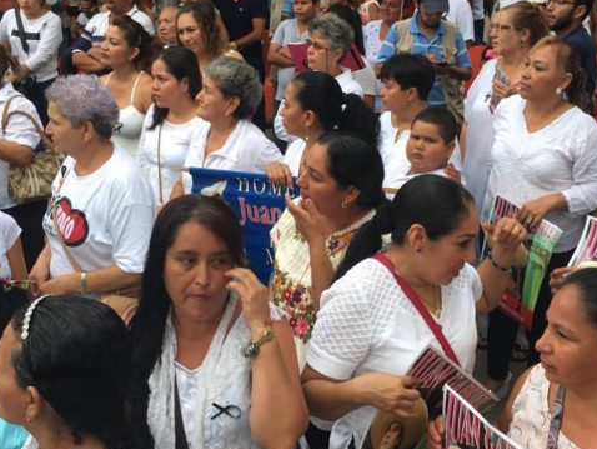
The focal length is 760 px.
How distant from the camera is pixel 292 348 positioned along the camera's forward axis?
2246 millimetres

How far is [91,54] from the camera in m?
6.04

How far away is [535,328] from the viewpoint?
3.88m

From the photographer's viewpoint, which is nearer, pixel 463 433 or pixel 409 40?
pixel 463 433

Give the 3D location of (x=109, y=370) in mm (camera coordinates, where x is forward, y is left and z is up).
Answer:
(1798, 437, -338)

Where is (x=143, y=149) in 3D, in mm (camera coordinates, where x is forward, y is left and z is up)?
(4462, 902, 437)

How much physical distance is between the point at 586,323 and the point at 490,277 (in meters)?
0.88

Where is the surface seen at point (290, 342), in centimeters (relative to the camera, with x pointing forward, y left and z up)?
(225, 2, -35)

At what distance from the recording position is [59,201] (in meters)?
3.47

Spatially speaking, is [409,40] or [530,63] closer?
[530,63]

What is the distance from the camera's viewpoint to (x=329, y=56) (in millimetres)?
4800

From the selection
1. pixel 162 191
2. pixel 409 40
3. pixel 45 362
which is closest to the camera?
pixel 45 362

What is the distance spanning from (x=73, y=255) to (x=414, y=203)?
1.75 meters

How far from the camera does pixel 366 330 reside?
2285mm

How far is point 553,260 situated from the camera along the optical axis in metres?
3.96

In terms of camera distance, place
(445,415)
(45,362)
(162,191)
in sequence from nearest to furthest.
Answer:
(45,362) < (445,415) < (162,191)

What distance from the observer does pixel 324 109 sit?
12.2 feet

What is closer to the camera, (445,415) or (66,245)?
(445,415)

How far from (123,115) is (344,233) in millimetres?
2382

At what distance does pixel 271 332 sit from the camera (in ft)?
6.91

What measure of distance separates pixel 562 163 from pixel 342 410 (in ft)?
6.55

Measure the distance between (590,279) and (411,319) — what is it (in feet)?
1.90

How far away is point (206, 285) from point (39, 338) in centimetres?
52
